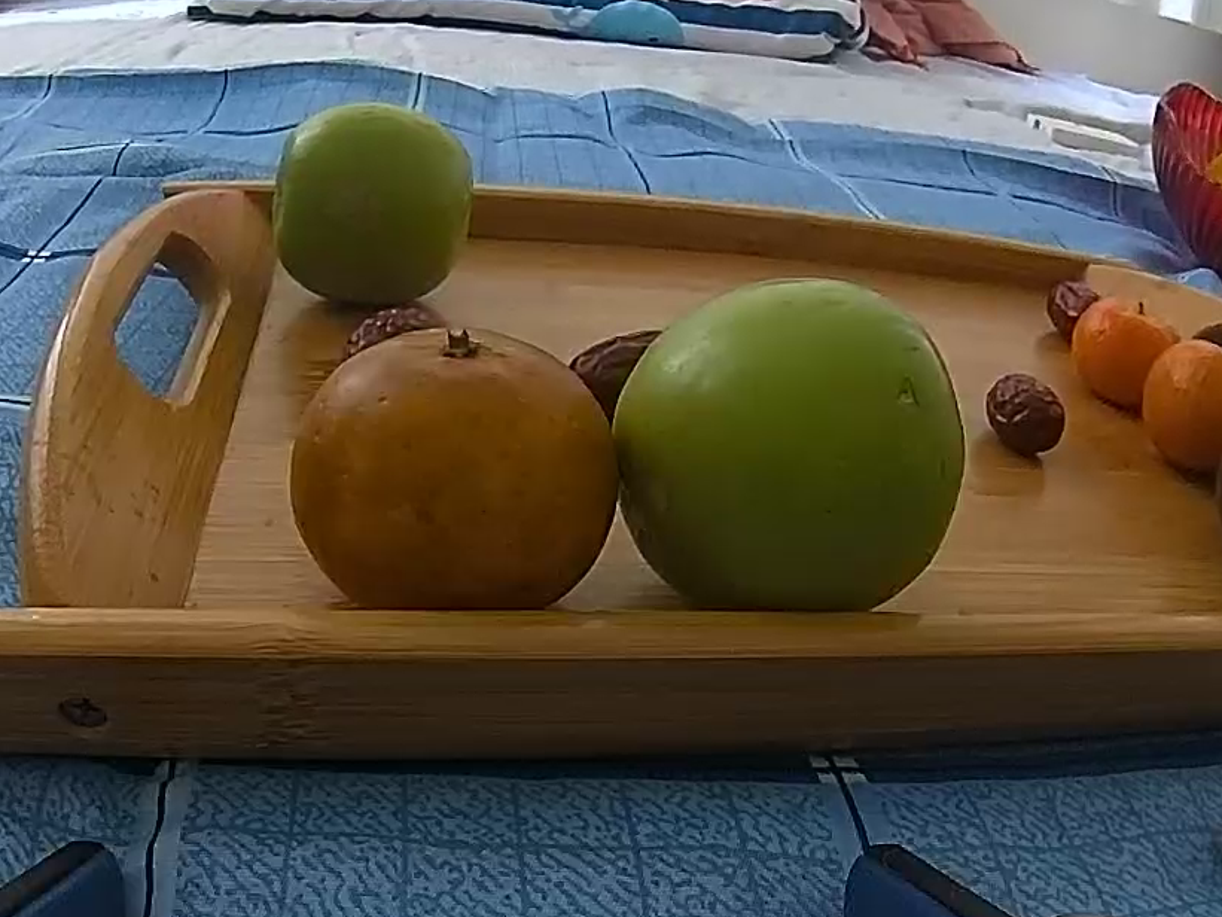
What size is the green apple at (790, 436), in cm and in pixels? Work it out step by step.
Physical size: about 5.3 cm
Opposite edges: (790, 280), (790, 608)
Apparent size = 608 - 280 = 328 px
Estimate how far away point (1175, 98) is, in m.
0.520
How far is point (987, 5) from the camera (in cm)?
145.7
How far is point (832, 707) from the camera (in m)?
0.171
